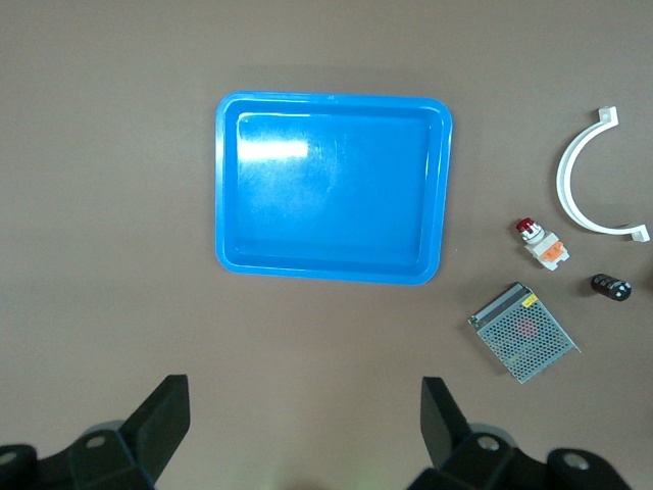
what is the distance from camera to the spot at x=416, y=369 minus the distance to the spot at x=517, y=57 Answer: approximately 91 millimeters
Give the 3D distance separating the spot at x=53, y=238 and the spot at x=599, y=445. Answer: approximately 951 millimeters
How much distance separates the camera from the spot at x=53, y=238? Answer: approximately 637 millimeters
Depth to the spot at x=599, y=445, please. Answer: approximately 640 millimeters
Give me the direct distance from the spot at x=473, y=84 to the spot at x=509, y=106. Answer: approximately 60 millimeters
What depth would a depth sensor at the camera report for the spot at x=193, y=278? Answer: approximately 634 millimeters
